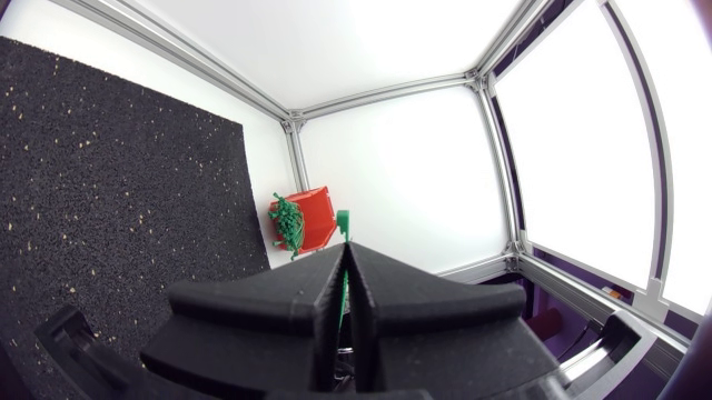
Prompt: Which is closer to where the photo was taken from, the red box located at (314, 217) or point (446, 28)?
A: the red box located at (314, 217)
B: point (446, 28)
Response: B

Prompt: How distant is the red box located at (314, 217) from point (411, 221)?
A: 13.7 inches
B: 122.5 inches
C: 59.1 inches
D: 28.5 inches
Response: A

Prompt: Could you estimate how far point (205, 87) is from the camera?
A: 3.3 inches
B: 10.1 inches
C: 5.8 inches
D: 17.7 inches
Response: D

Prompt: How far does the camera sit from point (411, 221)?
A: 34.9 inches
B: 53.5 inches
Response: A

